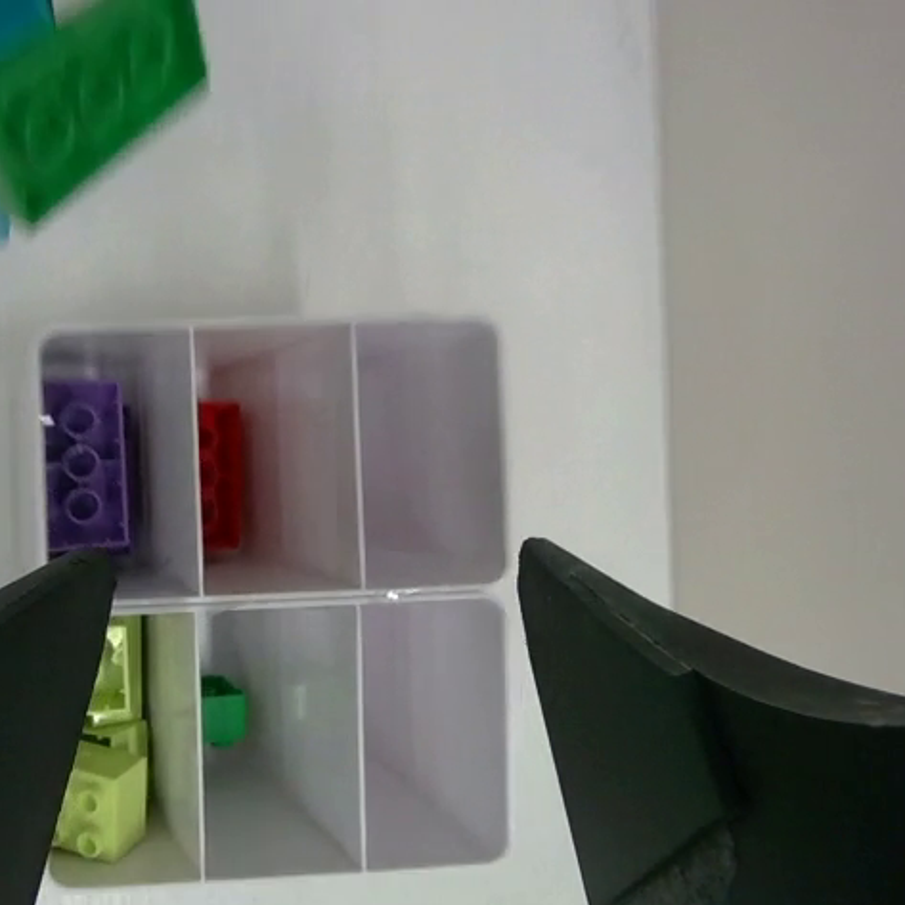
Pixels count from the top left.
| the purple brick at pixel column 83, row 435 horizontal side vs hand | left |
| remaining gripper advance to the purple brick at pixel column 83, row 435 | 10.9 cm |
